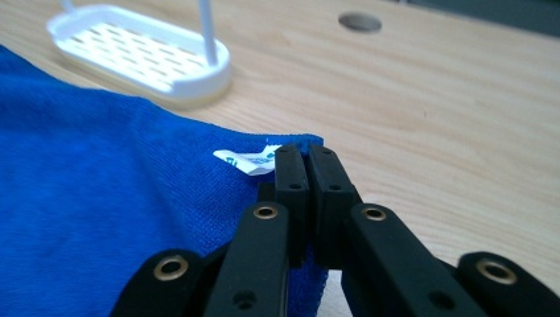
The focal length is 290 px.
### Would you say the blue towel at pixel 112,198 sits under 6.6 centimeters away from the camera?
no

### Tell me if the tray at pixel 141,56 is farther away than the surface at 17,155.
yes

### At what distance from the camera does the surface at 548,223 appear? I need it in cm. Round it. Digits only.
17

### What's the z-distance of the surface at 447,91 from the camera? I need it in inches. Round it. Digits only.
10

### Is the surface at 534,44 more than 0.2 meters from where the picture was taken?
yes

